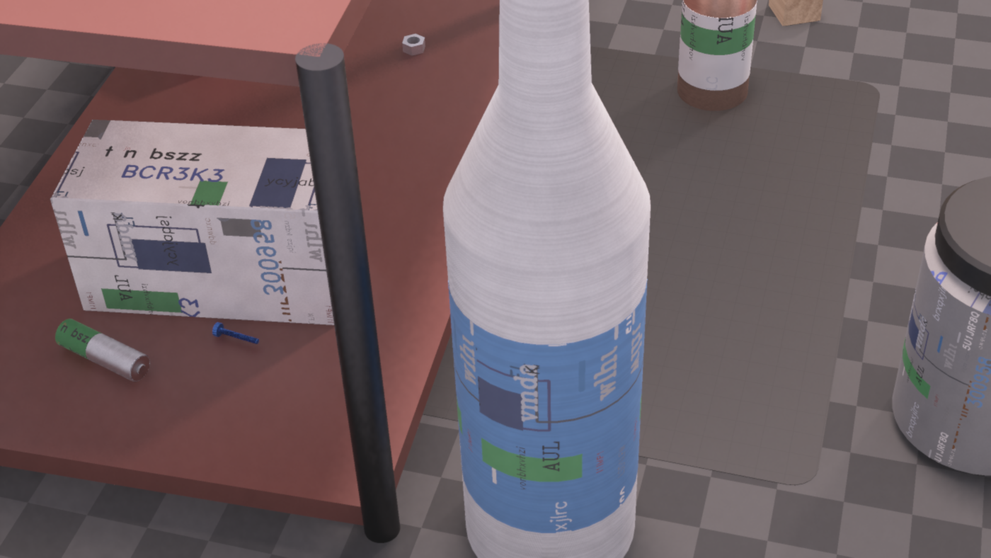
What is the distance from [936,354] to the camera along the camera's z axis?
0.650m

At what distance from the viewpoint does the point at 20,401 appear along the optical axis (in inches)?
28.34

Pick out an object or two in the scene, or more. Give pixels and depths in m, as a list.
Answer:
- bolt [221,331]: 0.745 m
- battery [102,350]: 0.725 m

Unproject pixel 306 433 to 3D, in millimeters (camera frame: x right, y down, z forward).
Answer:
(-89, 72, 699)

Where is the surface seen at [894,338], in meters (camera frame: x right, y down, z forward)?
(0.201, 0.030, 0.752)

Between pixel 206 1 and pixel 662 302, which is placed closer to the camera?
pixel 206 1

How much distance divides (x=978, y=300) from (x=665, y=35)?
39.0cm

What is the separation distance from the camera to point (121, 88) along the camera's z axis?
0.912 metres

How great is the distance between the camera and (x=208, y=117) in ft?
2.911

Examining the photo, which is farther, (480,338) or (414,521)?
(414,521)

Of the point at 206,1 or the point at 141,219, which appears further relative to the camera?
the point at 141,219

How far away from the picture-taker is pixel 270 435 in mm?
699

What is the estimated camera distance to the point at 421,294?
76.7 centimetres

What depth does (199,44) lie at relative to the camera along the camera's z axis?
0.510 metres

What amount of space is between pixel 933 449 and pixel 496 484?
21.2cm

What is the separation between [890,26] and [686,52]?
6.41 inches

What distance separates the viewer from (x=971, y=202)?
63.9 centimetres

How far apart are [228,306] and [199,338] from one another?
0.85 inches
